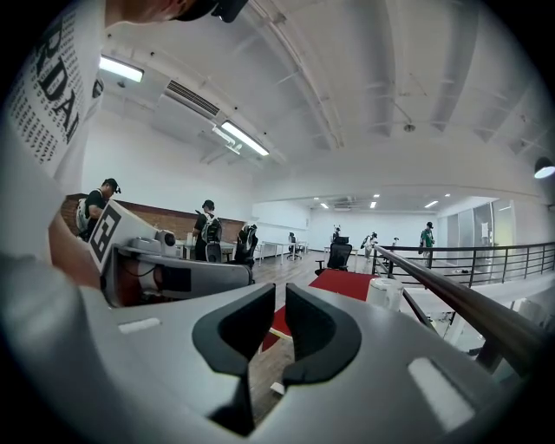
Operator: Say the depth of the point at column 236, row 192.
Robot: Maybe 3.648 metres.
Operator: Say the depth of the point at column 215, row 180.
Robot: Maybe 3.120 metres.
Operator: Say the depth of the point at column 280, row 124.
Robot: Maybe 2.279 metres.
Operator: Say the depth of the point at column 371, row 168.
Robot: Maybe 2.323 metres.
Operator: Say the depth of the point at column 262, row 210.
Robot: Maybe 4.479 metres.
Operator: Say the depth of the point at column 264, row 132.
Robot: Maybe 2.493 metres.
